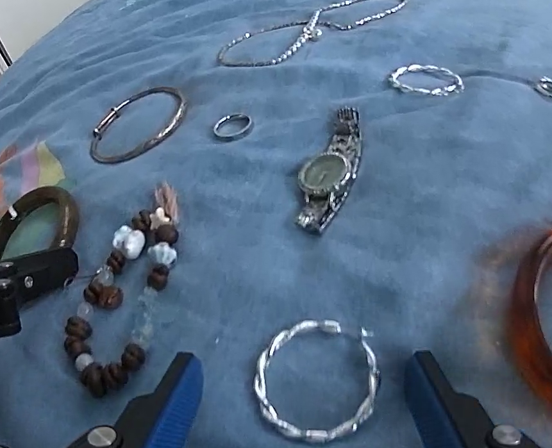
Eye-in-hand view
I'd like the distance from the camera to the surface at (39,215). Answer in inches. Roughly is fine. 8 inches
Which is nearer in depth, the surface at (550,167) or the surface at (250,20)? the surface at (550,167)
What's the z-distance of the surface at (161,131) from the camera (inches)? Roughly is fine. 9 inches
Who's farther from the camera here, the surface at (178,58) or the surface at (448,334)? the surface at (178,58)
From where this photo was taken, how far away is the surface at (297,316) (inches)? Roughly is fine. 5 inches
